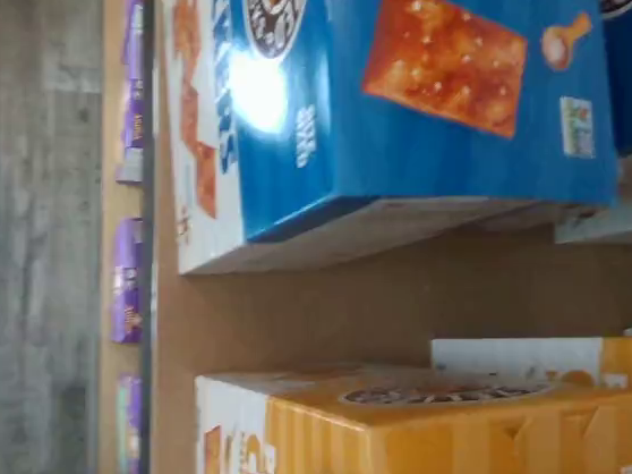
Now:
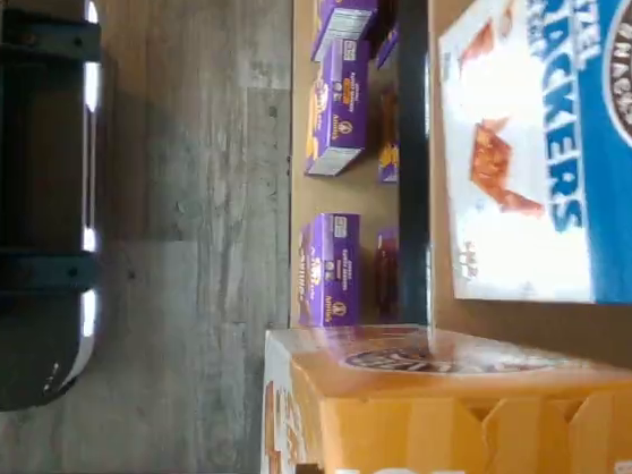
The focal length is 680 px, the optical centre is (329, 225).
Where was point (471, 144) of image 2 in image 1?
[180, 101]
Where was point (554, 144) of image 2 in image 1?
[219, 79]
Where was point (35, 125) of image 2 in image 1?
out of view
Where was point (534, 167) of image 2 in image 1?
[210, 109]
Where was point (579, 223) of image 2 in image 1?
[233, 159]
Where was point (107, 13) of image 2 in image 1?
out of view
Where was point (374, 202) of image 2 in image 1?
hidden
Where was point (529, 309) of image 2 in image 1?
[263, 283]
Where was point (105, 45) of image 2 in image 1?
out of view
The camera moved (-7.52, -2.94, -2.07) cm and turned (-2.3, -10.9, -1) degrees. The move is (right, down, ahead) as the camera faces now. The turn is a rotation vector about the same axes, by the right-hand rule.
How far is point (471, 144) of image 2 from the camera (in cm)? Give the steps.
Match in image 1: (180, 101)
Lens distortion: small
Without the rotation = (180, 101) rotated by (2.3, 10.9, 1) degrees = (313, 74)
Disparity in x = 313 - 471 = -158 px
Pixels from centre = 313 - 329 = -16 px
Depth = (focal length * move right - pixels from centre * move ahead) / disparity = (680 * (-7.52) - (-16) * (-2.07)) / (-158) = (-5113.6 - 33.12) / (-158) = -5146.72 / (-158) = 32.6 cm
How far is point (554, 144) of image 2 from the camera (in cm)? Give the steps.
Match in image 1: (219, 79)
Lens distortion: small
Without the rotation = (219, 79) rotated by (2.3, 10.9, 1) degrees = (352, 51)
Disparity in x = 352 - 554 = -202 px
Pixels from centre = 352 - 329 = 23 px
Depth = (focal length * move right - pixels from centre * move ahead) / disparity = (680 * (-7.52) - 23 * (-2.07)) / (-202) = (-5113.6 - (-47.61)) / (-202) = -5065.99 / (-202) = 25.1 cm
